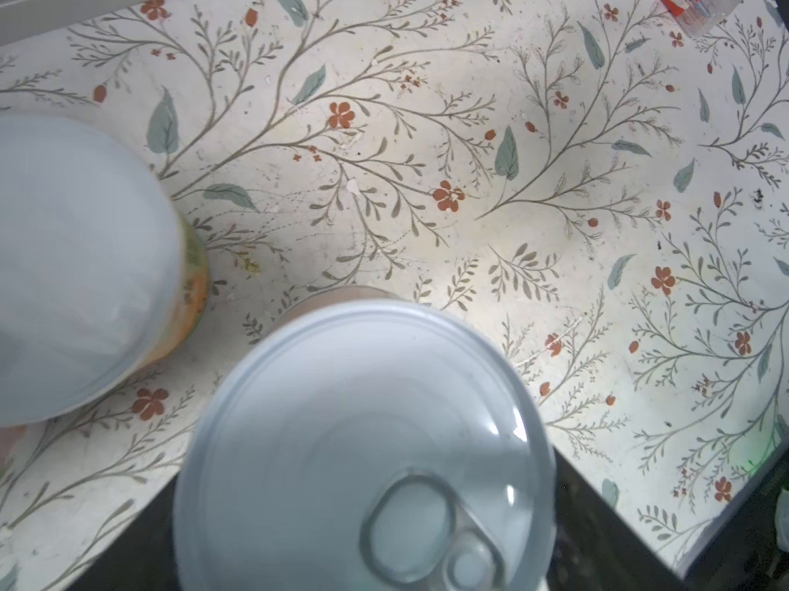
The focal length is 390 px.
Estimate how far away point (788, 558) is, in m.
0.247
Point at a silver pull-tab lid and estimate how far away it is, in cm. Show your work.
Location: (358, 438)
Edges: (190, 445), (550, 445)
Apparent span = 550 - 190 = 360 px
Actual span ~ 7.2 cm
Distance = focal length * actual span / apparent span = 390 * 7.2 / 360 = 7.8 cm
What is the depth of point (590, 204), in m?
0.257
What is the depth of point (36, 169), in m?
0.101
